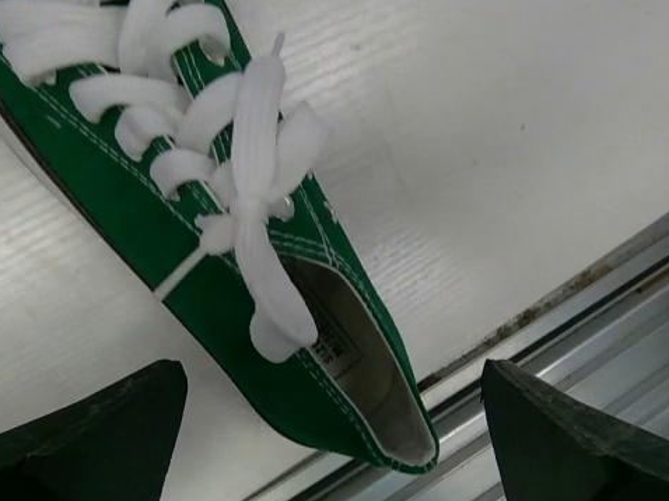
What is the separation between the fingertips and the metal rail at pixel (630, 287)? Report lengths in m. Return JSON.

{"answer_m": 0.213}

